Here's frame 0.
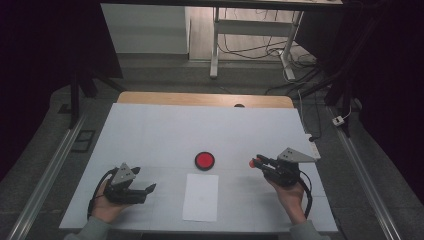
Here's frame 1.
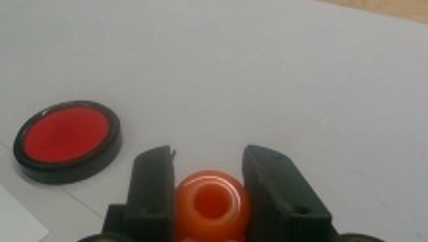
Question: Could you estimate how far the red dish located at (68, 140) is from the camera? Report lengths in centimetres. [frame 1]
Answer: 25.8 cm.

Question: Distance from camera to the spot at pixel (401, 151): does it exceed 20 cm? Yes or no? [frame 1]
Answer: Yes.

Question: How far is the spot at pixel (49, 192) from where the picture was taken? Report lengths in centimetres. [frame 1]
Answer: 23.9 cm.

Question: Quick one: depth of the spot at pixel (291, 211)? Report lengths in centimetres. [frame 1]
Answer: 7.5 cm.

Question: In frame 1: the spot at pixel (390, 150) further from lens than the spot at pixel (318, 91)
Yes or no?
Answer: No.

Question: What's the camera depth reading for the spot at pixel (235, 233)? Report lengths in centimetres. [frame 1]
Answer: 9.1 cm.

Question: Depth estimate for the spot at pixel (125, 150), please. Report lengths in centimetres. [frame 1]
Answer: 26.6 cm.

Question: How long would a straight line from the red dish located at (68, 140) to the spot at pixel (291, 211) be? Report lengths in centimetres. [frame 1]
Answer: 21.1 cm.

